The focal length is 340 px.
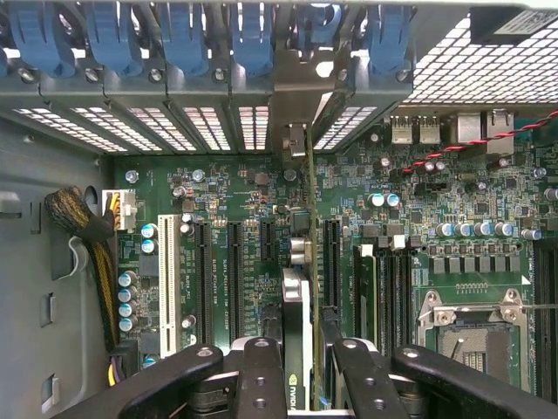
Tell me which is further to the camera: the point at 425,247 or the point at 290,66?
the point at 425,247

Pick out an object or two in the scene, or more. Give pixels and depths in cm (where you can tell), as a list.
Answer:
- gpu (296, 323)
- motherboard (234, 201): 22.0 cm

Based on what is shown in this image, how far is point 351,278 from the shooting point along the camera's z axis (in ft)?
0.730

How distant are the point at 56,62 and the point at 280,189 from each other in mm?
142

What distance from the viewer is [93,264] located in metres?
0.197

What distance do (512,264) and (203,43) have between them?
232 millimetres

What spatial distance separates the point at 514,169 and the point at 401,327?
132 mm

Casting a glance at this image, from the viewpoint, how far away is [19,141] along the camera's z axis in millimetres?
139

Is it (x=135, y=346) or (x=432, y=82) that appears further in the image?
(x=135, y=346)

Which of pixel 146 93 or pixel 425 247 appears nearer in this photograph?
pixel 146 93

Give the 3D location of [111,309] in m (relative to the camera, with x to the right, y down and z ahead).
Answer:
(-0.101, 0.058, 0.207)

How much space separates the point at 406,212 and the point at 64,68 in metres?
0.198

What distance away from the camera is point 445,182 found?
8.63 inches

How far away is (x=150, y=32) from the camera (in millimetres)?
106

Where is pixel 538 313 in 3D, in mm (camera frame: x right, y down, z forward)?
(176, 68, 229)

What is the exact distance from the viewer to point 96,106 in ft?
0.398

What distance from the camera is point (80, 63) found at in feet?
0.353

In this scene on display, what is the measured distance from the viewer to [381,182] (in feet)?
0.739
